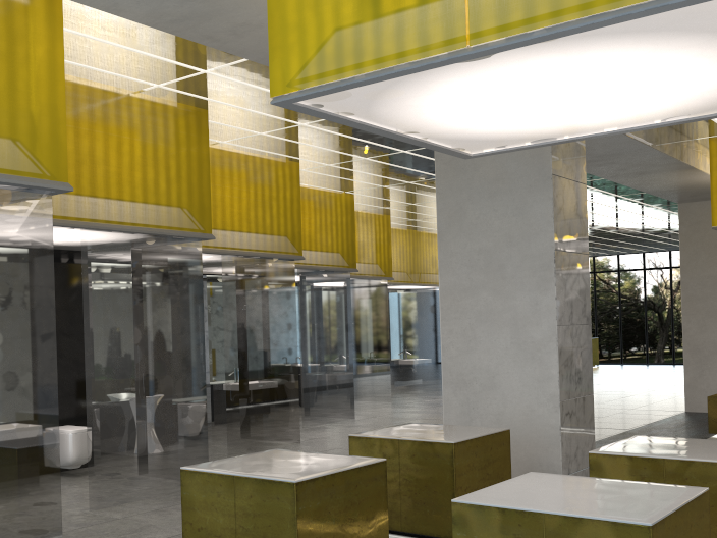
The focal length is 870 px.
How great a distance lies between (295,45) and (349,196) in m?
16.9

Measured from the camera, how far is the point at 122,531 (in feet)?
33.0

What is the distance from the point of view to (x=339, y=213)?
23092 millimetres

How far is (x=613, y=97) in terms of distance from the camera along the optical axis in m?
7.60

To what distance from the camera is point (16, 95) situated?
786cm

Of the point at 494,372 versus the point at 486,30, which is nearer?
the point at 486,30

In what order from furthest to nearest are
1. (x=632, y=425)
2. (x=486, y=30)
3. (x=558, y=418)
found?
1. (x=632, y=425)
2. (x=558, y=418)
3. (x=486, y=30)

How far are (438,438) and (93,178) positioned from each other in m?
5.59

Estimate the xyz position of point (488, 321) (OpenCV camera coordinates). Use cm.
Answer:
(173, 75, 1298)

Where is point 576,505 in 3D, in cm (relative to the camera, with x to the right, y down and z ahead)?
(144, 163, 643)

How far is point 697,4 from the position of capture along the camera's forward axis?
5.56 metres

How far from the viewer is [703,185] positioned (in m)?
22.3

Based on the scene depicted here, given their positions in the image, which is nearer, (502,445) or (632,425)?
(502,445)

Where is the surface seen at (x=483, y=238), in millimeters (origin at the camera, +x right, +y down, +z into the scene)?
(1663, -401, 13069)

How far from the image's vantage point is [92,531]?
1000 cm

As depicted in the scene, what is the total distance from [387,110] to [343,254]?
15.8m

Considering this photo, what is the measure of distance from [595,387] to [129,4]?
95.4 feet

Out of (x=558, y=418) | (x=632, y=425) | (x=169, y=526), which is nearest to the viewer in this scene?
(x=169, y=526)

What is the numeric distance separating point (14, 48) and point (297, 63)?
307cm

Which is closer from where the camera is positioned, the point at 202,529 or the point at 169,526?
the point at 202,529

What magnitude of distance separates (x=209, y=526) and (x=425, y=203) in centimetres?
1943

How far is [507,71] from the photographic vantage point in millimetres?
6566

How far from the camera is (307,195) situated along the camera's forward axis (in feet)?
71.7
